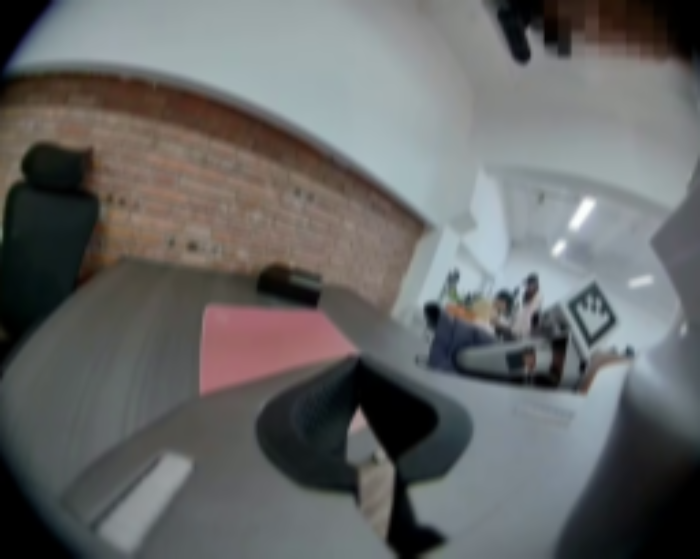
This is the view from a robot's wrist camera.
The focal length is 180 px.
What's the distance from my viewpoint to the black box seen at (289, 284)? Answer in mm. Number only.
657
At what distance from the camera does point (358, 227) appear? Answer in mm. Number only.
1049
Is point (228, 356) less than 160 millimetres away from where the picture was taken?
No.
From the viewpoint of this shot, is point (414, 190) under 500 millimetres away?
No.
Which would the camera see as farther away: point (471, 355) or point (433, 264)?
point (433, 264)
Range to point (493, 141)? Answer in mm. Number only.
1040
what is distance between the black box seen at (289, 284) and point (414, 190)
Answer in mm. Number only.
961
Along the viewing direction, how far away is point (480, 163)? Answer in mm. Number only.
1136
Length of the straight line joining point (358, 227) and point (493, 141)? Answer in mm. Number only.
1527
